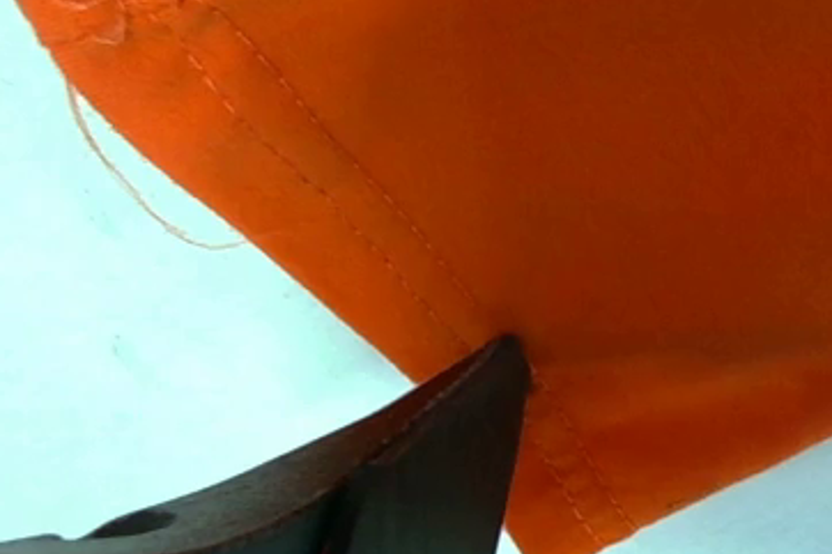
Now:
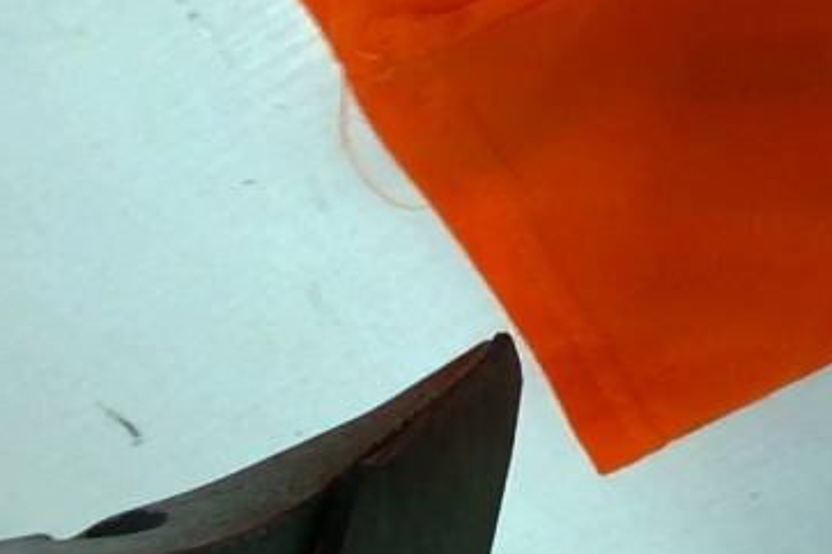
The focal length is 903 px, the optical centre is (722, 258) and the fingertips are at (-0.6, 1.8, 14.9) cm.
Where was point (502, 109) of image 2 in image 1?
[332, 80]
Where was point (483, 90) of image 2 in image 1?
[295, 52]
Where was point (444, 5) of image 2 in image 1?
out of view
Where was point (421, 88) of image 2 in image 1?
[187, 54]
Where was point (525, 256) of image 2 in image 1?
[410, 286]
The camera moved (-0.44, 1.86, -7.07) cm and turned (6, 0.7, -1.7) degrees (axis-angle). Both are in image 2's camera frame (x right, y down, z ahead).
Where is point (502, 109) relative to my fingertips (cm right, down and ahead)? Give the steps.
Same point in image 1: (332, 80)
Lens distortion: small
With the camera's turn undone = (332, 80) rotated by (-6, -0.7, 1.7) degrees = (329, 164)
Parallax in x = 329 − 502 = -173 px
Pixels from centre = 329 − 722 = -393 px
Depth = (focal length × move right − pixels from centre × move ahead) ÷ parallax = (903 × (-0.44) − (-393) × (-7.07)) ÷ (-173) = (-397.32 − 2778.51) ÷ (-173) = -3175.83 ÷ (-173) = 18.4 cm
Right of the camera = (x − centre x) × depth ÷ focal length = (502 − 722) × 18.4 ÷ 903 = -4.5 cm
Down from the camera = (y − centre y) × depth ÷ focal length = (109 − 258) × 18.4 ÷ 903 = -3.0 cm
From the fingertips = (right, down, depth) − fingertips = (-4.5, -3.0, 18.4) − (-0.6, 1.8, 14.9) = (-3.9, -4.8, 3.5) cm
Between the fingers? no
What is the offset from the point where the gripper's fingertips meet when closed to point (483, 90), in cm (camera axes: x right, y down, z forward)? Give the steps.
Same point in image 1: (295, 52)
Lens distortion: small
With the camera's turn undone = (295, 52) rotated by (-6, -0.7, 1.7) degrees = (294, 136)
Parallax in x = 294 − 483 = -189 px
Pixels from centre = 294 − 722 = -428 px
Depth = (focal length × move right − pixels from centre × move ahead) ÷ parallax = (903 × (-0.44) − (-428) × (-7.07)) ÷ (-189) = (-397.32 − 3025.96) ÷ (-189) = -3423.28 ÷ (-189) = 18.1 cm
Right of the camera = (x − centre x) × depth ÷ focal length = (483 − 722) × 18.1 ÷ 903 = -4.8 cm
Down from the camera = (y − centre y) × depth ÷ focal length = (90 − 258) × 18.1 ÷ 903 = -3.4 cm
From the fingertips = (right, down, depth) − fingertips = (-4.8, -3.4, 18.1) − (-0.6, 1.8, 14.9) = (-4.2, -5.2, 3.2) cm
Between the fingers? no
